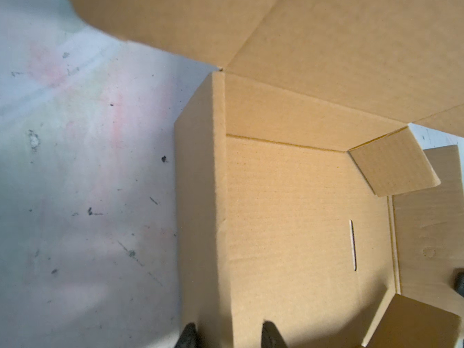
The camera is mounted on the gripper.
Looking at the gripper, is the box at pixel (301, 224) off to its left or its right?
Hmm, right.
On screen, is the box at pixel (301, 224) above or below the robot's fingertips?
The box at pixel (301, 224) appears above the robot's fingertips in the image.
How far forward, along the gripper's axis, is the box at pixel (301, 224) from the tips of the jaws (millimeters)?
77 millimeters along the approach axis.
